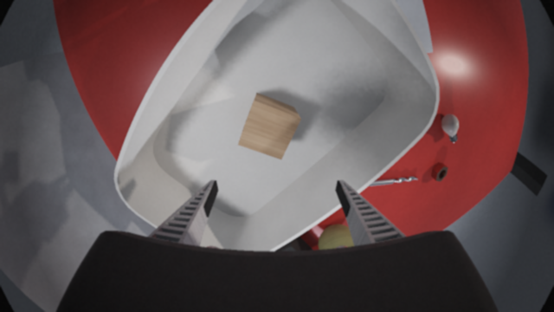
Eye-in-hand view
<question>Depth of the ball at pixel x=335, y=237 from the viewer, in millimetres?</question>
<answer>272 mm.</answer>
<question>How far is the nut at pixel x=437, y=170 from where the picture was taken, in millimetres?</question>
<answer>262 mm.</answer>
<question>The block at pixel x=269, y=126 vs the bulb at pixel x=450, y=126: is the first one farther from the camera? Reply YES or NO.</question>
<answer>NO.</answer>
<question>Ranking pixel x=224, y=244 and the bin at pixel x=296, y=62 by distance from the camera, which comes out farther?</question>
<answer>Pixel x=224, y=244.</answer>
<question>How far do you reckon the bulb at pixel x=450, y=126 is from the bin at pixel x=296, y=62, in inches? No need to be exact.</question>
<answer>10 in.</answer>
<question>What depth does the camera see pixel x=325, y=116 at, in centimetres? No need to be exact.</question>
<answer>22 cm.</answer>
